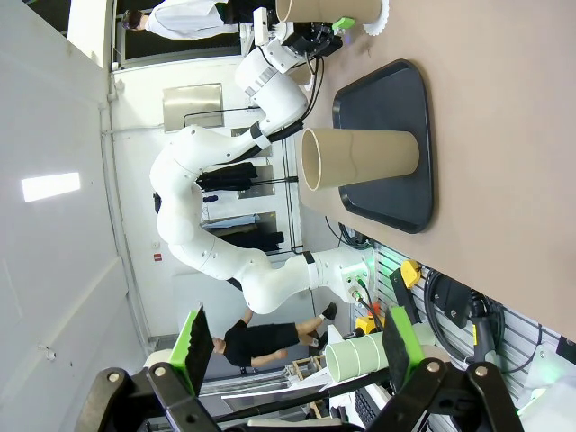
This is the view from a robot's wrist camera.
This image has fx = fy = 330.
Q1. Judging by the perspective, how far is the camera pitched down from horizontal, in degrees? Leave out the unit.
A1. 12

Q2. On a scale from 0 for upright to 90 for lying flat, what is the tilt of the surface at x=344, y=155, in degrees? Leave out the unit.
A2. 6

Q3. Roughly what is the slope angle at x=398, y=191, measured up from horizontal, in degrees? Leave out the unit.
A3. 1

